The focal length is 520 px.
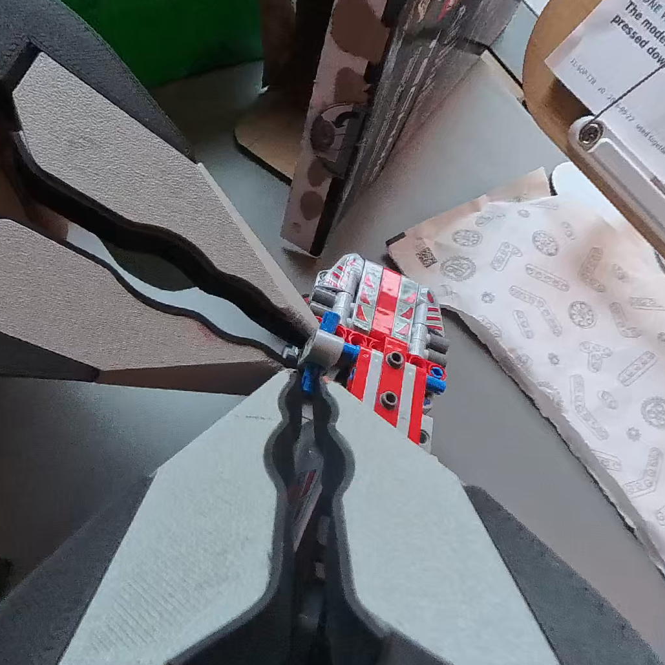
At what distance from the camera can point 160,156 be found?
0.463 feet

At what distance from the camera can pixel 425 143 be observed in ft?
1.314

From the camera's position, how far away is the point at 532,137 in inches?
17.66

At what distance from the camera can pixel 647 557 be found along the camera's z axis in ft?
0.871

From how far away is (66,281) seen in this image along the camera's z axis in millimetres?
124

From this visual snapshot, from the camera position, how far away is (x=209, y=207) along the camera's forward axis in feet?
0.477

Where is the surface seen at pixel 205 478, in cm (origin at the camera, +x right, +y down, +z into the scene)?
(-2.4, 2.8, 9.2)

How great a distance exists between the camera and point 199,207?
0.472ft

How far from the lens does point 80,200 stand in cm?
13.0

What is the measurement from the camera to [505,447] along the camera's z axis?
27.7 centimetres

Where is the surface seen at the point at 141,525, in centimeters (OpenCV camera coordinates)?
(-3.2, 3.2, 8.0)
